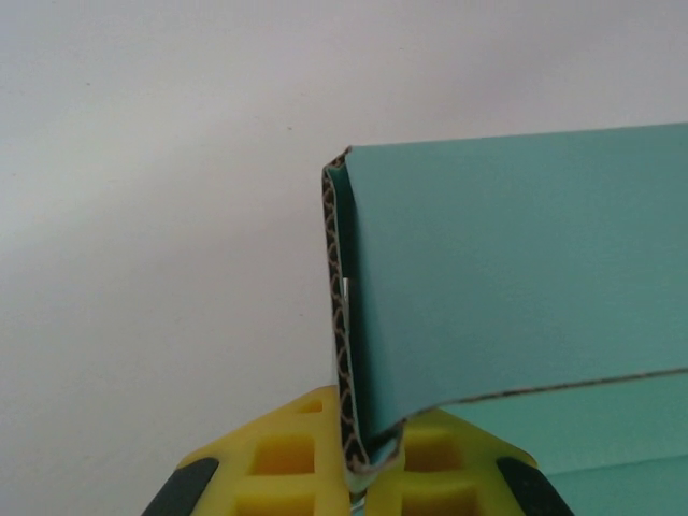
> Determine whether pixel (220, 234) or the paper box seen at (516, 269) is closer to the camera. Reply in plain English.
When pixel (220, 234) and the paper box seen at (516, 269) are compared by distance to the camera, the closer is the paper box seen at (516, 269).
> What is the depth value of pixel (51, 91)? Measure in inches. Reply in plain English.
Looking through the camera, pixel (51, 91) is about 8.5 inches away.
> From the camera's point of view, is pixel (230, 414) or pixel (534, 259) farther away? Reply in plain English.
Comparing pixel (230, 414) and pixel (534, 259), the more distant object is pixel (230, 414).
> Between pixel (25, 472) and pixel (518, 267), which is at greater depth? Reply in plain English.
Of pixel (25, 472) and pixel (518, 267), the more distant from the viewpoint is pixel (25, 472).
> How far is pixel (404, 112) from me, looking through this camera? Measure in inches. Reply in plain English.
Pixel (404, 112) lies at roughly 8.9 inches from the camera.
